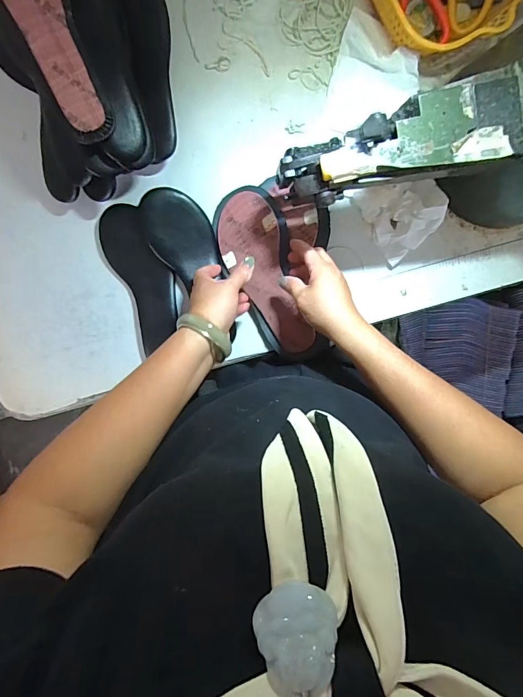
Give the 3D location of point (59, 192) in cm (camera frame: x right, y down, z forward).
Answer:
(-25.9, -20.0, 47.6)

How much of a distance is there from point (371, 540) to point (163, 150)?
48.0cm

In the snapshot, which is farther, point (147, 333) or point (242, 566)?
point (147, 333)

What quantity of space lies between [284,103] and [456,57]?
0.803ft

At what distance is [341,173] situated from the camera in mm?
359

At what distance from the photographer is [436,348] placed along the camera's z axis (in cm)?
116.6

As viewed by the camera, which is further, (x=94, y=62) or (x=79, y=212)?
(x=79, y=212)

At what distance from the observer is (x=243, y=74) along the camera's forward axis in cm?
50.5

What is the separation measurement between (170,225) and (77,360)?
242 mm

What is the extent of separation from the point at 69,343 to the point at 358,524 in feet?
1.677

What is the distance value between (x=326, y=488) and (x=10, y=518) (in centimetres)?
25.2

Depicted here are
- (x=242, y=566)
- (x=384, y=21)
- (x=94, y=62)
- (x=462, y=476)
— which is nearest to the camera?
(x=242, y=566)

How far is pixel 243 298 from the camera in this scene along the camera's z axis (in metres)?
0.528

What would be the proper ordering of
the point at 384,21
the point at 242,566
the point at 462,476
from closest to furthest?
the point at 242,566, the point at 462,476, the point at 384,21

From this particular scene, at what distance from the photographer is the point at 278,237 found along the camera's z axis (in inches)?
19.64

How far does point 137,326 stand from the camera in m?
0.546

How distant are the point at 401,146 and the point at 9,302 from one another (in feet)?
1.773

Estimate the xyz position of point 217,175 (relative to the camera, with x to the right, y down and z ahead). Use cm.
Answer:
(-6.3, -24.6, 52.7)

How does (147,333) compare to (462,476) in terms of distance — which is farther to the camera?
(147,333)

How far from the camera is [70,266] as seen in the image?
530mm

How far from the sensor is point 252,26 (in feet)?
1.613

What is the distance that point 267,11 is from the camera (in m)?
0.486

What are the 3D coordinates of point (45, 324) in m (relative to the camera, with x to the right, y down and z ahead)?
(-0.315, -0.036, 0.541)
